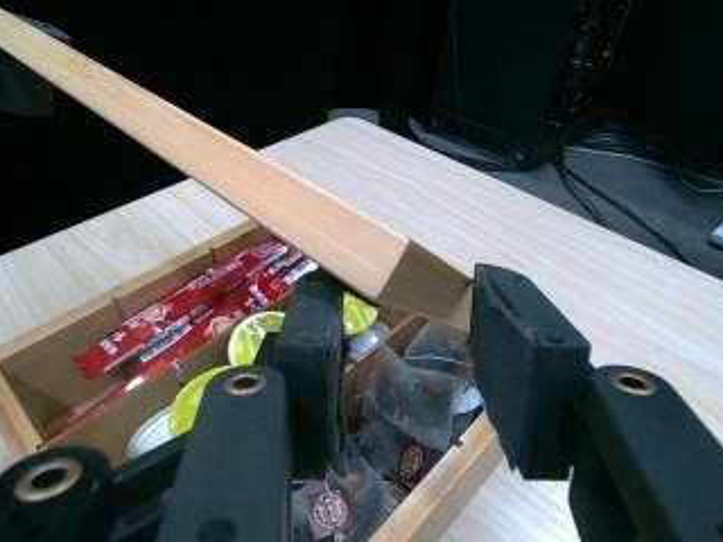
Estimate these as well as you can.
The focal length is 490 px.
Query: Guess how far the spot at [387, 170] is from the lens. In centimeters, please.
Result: about 57.2 centimeters
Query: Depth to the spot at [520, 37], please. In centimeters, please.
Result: about 156.0 centimeters
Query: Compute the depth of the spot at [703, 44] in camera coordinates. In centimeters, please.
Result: about 151.0 centimeters
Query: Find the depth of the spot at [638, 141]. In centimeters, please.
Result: about 205.2 centimeters
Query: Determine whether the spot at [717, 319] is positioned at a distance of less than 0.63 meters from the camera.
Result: yes
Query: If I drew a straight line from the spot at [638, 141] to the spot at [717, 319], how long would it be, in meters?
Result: about 1.952 meters
